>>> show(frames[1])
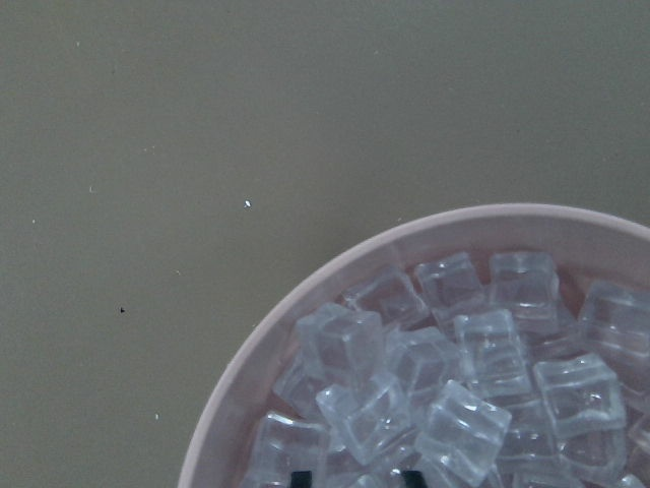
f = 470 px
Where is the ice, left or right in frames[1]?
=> Right.
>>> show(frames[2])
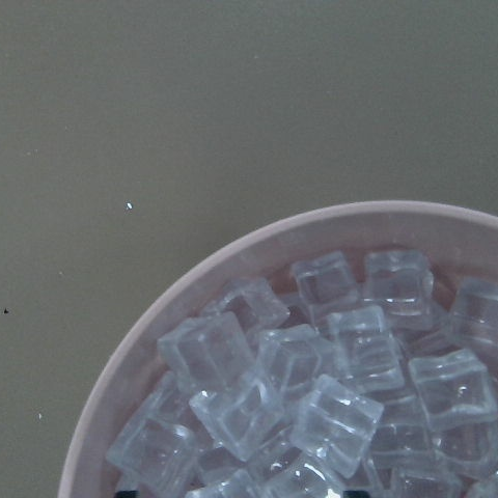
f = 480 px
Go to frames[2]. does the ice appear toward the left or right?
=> Right.
